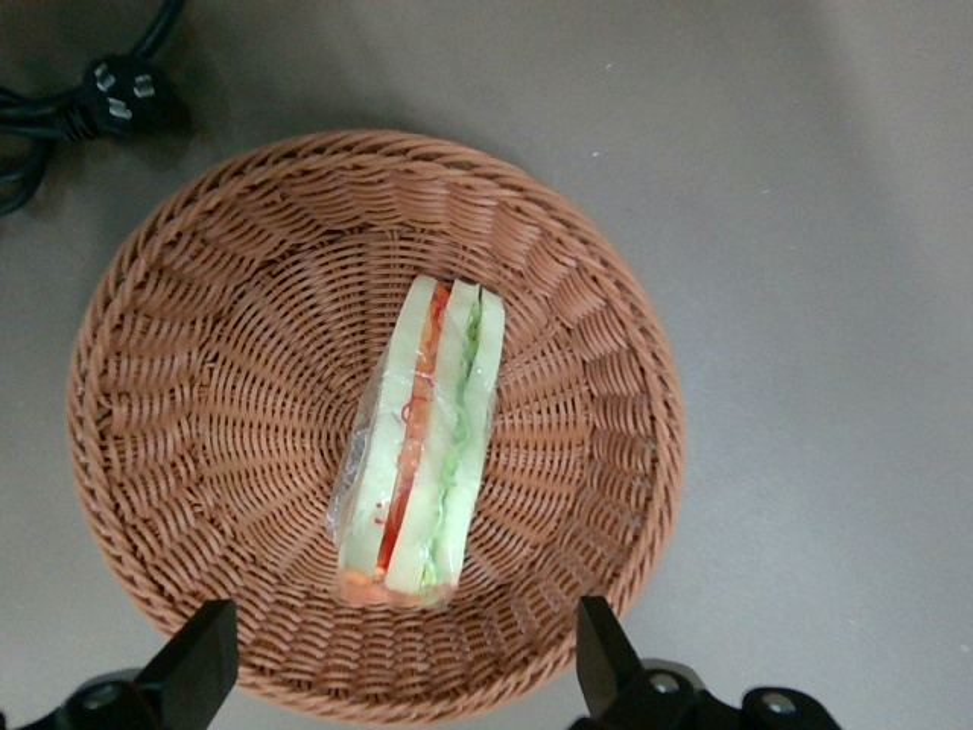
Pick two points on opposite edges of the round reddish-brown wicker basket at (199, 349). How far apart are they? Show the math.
Real size ≈ 28.9 cm
Opposite edges: (160, 628), (589, 222)
Apparent size = √((589 - 160)² + (628 - 222)²) = 591 px
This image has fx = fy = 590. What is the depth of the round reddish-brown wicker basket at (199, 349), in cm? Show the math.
Depth = focal length × real size / apparent size = 590 × 28.9 / 591 = 28.9 cm
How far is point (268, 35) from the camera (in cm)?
29.5
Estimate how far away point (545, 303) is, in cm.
31.3
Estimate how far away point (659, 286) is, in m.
0.319
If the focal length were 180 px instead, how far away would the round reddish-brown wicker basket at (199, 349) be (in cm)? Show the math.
Depth = focal length × real size / apparent size = 180 × 28.9 / 591 = 8.8 cm
